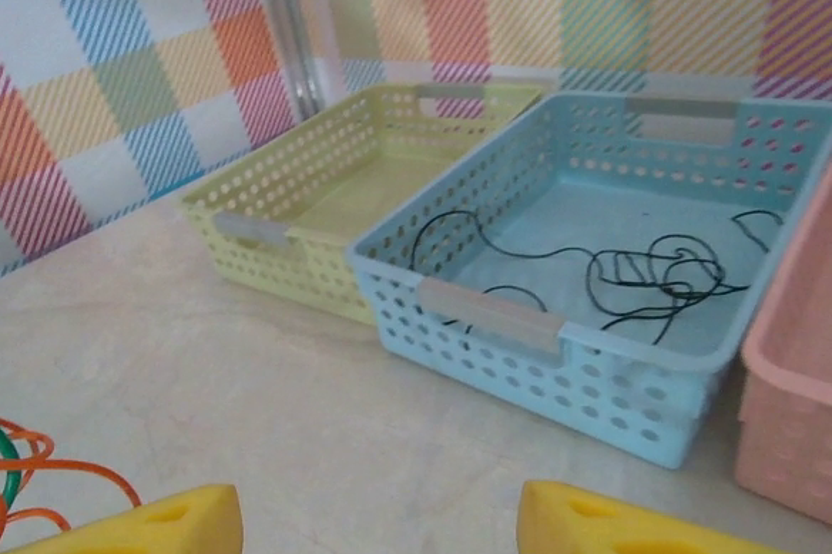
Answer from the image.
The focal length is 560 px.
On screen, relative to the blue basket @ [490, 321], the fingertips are lower.
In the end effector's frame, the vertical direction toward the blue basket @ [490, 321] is down.
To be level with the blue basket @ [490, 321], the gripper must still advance 17.2 cm.
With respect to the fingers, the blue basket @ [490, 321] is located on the right.
